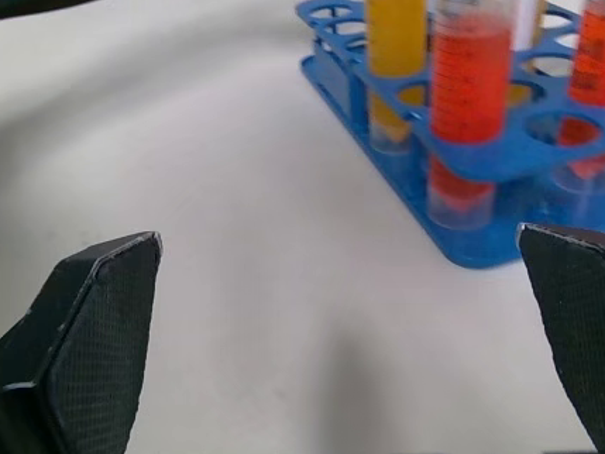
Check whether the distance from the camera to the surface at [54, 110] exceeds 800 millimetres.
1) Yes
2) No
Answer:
2
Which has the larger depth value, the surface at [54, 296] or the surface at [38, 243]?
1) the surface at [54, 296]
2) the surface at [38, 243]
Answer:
2
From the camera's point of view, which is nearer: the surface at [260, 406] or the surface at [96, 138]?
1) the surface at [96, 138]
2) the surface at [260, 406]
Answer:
2
